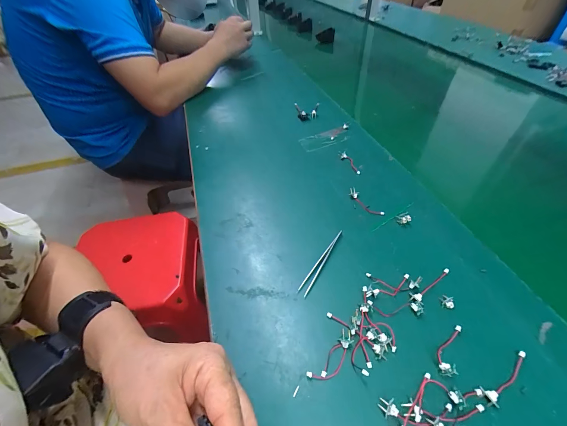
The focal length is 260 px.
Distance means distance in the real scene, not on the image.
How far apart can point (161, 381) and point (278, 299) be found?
141 millimetres

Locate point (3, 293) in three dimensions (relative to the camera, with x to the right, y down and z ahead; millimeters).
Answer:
(-249, 71, 234)

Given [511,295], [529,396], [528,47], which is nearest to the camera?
[529,396]

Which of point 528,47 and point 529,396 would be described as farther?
point 528,47

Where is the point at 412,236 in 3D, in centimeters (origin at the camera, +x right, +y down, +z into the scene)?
(17.0, 3.1, 34.7)

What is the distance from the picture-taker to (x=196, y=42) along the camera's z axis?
1.059 m

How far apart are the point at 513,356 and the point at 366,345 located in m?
0.136

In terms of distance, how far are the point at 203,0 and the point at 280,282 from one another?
1.053m

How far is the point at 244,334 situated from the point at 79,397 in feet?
0.612

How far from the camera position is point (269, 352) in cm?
26.0

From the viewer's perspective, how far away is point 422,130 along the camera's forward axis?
168.2 cm

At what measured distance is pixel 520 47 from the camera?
1023 millimetres

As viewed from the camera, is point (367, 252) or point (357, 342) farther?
point (367, 252)

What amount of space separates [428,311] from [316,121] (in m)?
0.459

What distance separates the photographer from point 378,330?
0.868 ft

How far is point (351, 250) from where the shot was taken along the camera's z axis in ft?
1.122

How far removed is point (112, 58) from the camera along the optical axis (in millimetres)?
676

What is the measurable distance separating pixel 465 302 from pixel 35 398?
1.297ft

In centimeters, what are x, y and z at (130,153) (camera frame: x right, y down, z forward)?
(-49.9, -19.3, 86.1)

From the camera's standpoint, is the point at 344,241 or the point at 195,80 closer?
the point at 344,241

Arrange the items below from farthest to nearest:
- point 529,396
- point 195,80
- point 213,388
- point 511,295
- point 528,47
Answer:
point 528,47, point 195,80, point 511,295, point 529,396, point 213,388

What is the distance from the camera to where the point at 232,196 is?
0.435 m

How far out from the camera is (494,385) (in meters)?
0.234
